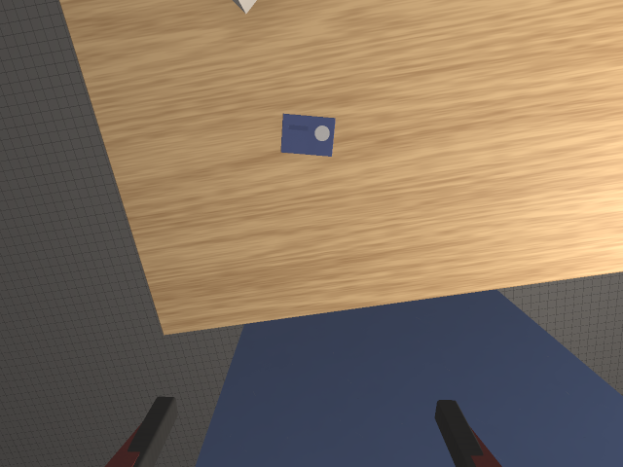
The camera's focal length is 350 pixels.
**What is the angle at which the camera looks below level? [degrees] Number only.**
74

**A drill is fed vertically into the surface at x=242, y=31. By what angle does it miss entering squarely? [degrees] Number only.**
0

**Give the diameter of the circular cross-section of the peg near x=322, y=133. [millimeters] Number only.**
18

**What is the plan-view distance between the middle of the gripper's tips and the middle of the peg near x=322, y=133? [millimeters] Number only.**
104

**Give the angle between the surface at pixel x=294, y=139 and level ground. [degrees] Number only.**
0

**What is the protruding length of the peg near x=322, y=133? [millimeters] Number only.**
15

